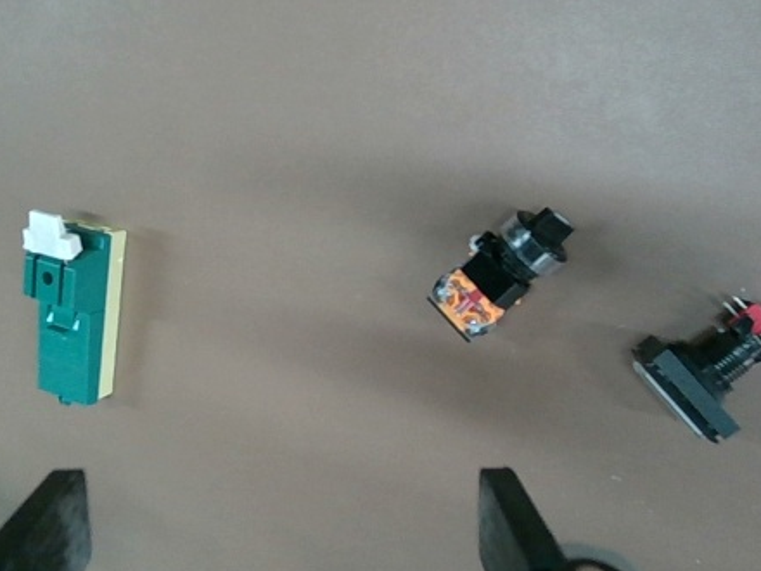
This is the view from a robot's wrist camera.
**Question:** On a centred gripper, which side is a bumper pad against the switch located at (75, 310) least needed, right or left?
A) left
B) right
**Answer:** B

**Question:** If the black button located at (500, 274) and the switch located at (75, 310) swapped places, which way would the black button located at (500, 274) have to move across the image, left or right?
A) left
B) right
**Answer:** A

